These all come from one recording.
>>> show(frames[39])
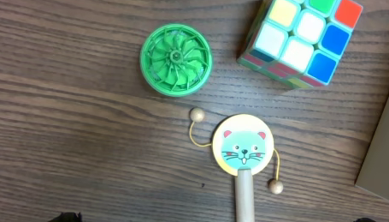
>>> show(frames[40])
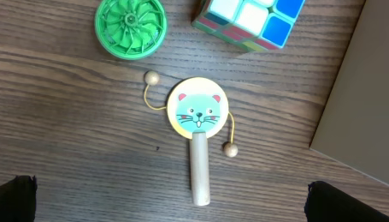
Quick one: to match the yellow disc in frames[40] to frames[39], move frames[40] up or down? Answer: Down
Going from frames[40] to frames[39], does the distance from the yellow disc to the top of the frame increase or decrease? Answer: Increase
